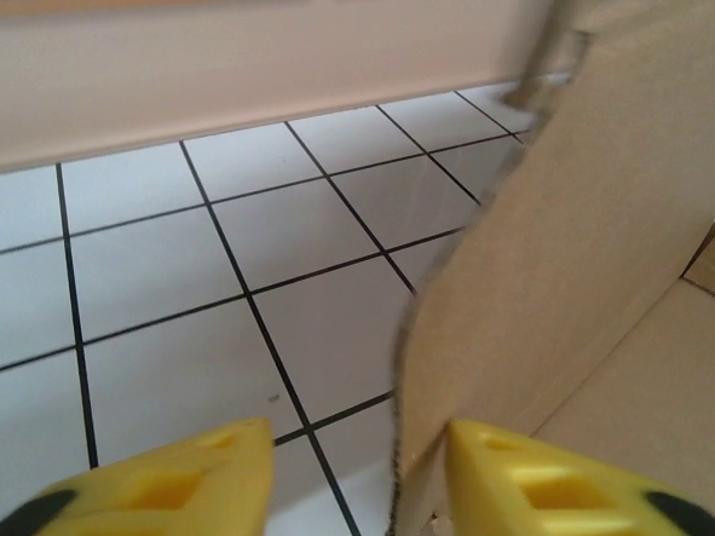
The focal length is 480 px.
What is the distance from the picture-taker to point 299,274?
319mm

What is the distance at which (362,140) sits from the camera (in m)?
0.44

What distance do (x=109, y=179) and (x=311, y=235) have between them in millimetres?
174

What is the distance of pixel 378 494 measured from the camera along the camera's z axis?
223mm

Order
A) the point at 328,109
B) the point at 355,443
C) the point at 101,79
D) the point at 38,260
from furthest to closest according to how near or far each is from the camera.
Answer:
the point at 328,109
the point at 101,79
the point at 38,260
the point at 355,443

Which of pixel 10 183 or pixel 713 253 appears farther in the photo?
pixel 10 183

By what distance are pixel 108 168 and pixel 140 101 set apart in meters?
0.08

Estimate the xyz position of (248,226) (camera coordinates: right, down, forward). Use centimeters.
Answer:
(-8.0, -3.0, 35.0)

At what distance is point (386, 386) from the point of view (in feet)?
0.86

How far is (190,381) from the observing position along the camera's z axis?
0.26 metres

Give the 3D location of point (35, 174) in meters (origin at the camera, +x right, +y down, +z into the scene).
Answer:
(-0.258, -0.074, 0.376)

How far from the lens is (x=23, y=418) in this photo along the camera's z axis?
23.6 centimetres

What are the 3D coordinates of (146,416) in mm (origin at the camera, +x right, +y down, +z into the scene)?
(-108, 76, 242)

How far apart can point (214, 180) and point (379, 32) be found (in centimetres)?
24.0

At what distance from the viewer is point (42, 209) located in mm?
347

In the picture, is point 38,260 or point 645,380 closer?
point 645,380

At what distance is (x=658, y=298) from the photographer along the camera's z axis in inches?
12.42

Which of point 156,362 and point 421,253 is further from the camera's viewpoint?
point 421,253

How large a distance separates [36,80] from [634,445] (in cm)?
48.6

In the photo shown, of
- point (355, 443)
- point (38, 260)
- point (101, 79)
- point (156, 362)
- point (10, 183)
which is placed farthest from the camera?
point (101, 79)

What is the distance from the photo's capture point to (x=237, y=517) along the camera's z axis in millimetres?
69

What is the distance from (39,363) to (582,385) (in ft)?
0.99

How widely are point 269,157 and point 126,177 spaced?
117mm
